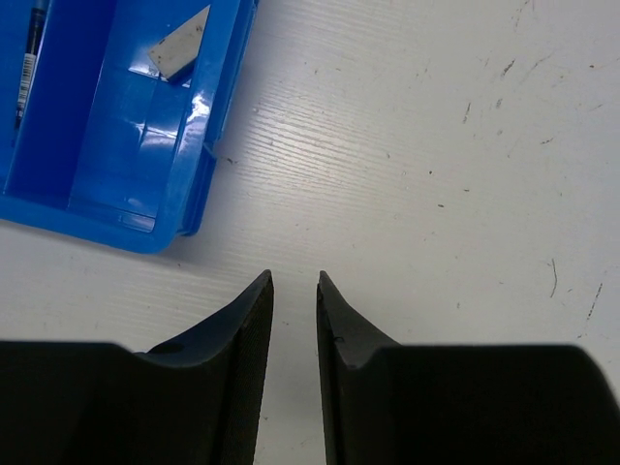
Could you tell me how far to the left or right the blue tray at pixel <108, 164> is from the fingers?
126 millimetres left

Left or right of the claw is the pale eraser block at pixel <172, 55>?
left

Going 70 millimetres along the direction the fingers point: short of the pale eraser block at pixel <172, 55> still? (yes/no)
yes

